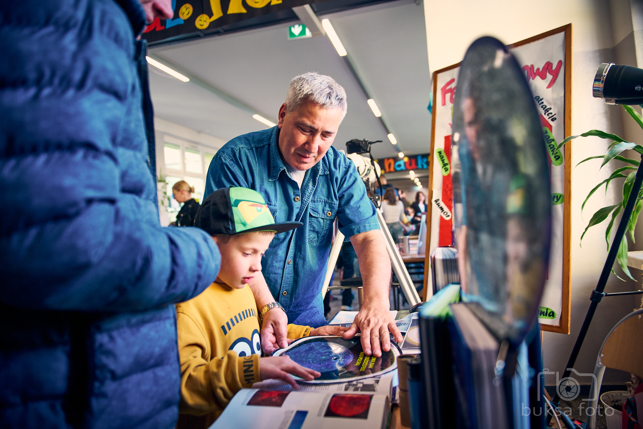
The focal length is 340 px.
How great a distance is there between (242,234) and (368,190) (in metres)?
1.32

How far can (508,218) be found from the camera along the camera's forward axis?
0.27 m

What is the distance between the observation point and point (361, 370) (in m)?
0.67

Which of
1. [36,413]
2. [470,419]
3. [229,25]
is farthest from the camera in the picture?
[229,25]

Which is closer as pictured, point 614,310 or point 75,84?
point 75,84

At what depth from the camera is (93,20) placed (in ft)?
1.16

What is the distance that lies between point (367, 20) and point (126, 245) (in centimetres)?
439

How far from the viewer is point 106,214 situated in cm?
34

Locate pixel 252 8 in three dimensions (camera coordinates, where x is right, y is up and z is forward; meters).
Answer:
(-0.49, 1.44, 2.38)

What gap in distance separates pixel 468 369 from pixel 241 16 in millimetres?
2714

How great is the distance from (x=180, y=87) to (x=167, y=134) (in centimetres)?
227

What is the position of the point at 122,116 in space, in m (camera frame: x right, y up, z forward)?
(-0.22, 0.11, 0.38)

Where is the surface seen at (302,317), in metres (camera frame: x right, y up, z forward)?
(-0.07, -0.38, 1.24)

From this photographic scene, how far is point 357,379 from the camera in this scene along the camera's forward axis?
0.62m

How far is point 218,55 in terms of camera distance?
477 cm

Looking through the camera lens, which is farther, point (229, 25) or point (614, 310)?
point (229, 25)

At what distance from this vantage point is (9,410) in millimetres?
371

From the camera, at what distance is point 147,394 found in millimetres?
416

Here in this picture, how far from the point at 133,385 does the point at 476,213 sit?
1.45ft

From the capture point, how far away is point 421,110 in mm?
7539

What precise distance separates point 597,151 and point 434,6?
1.36 m

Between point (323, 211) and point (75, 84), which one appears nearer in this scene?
point (75, 84)

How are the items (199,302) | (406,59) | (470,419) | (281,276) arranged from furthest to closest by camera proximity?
(406,59) → (281,276) → (199,302) → (470,419)
